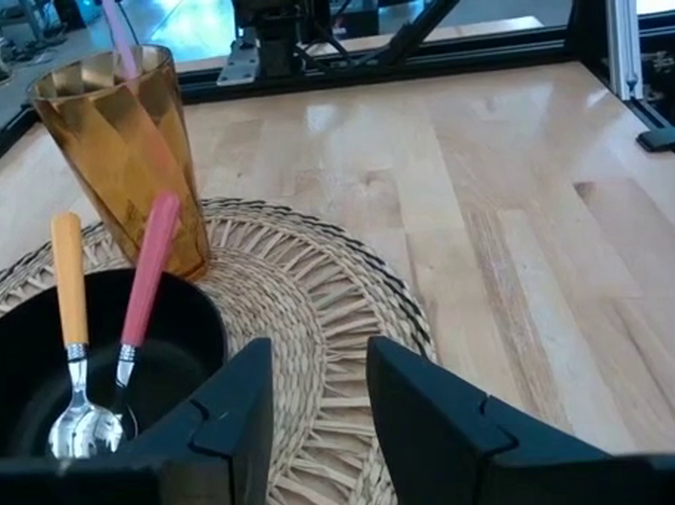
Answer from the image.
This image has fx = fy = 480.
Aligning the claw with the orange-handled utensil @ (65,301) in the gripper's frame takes 13.3 centimetres to the left and 5.8 centimetres down.
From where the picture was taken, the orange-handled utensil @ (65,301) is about 28.2 centimetres away.
